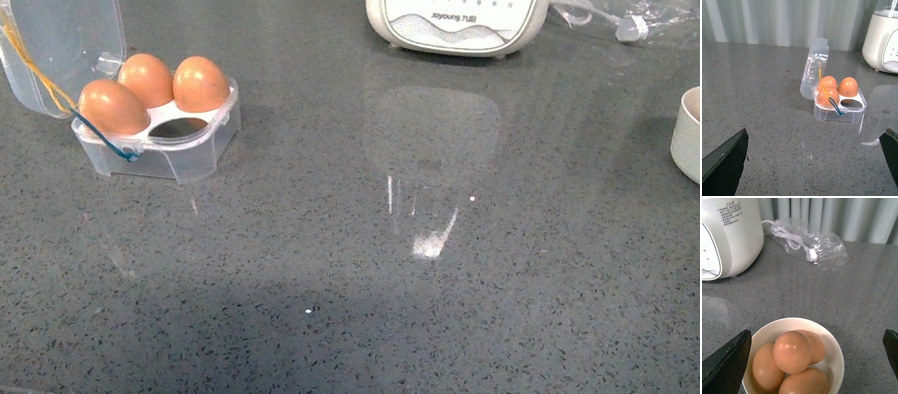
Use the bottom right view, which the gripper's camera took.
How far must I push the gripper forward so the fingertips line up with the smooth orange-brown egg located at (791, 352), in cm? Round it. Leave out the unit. 4
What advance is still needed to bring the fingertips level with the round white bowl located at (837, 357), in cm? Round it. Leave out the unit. 6
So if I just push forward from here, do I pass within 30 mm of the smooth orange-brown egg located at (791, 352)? no
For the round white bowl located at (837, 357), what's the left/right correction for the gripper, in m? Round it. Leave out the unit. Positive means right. 0.04
